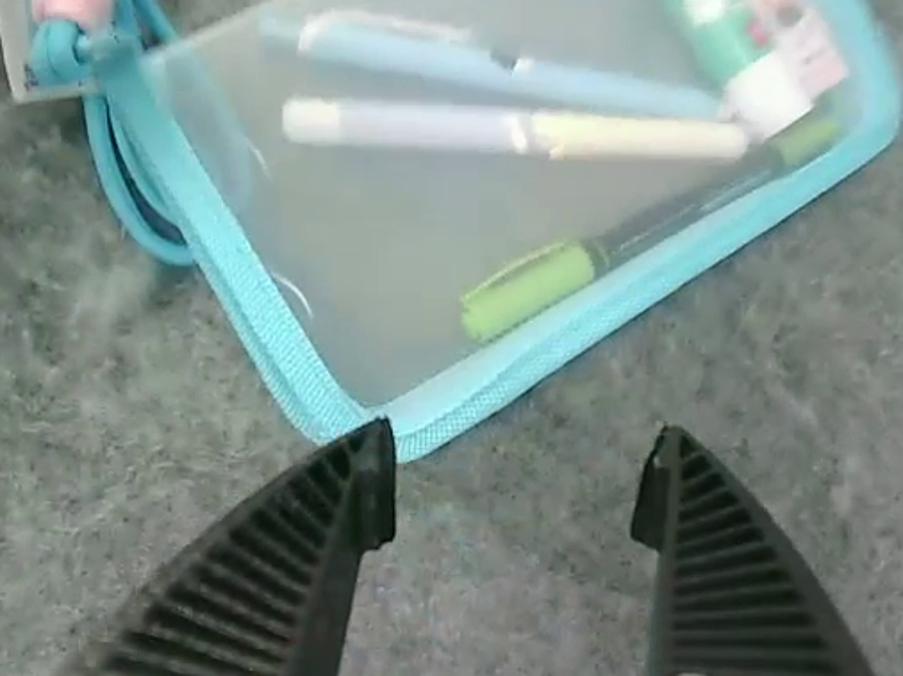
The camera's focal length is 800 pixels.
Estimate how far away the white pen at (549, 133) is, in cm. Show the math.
Physical size ~ 14.9 cm
Endpoints: (282, 119), (751, 144)
Size in pixels = sqrt((751 - 282)**2 + (144 - 119)**2) = 470 px
Depth = focal length * physical size / size in pixels = 800 * 14.9 / 470 = 25.4 cm
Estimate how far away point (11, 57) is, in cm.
22.5
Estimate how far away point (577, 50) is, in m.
0.258
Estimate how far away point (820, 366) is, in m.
0.257
